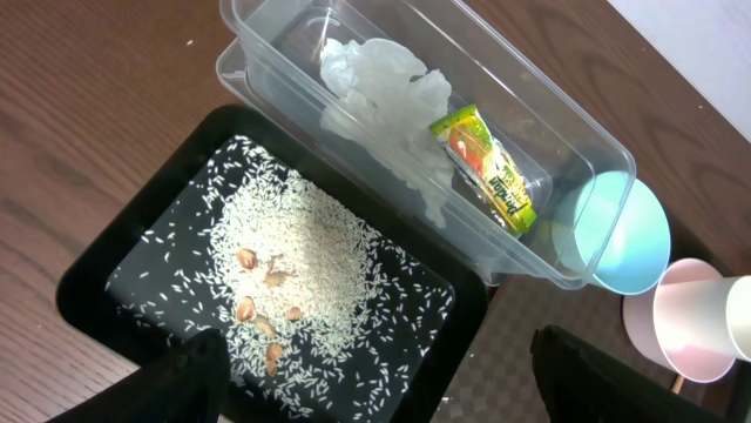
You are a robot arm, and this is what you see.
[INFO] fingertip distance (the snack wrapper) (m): 0.293
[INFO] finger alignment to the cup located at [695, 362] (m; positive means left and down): -0.317, 0.228
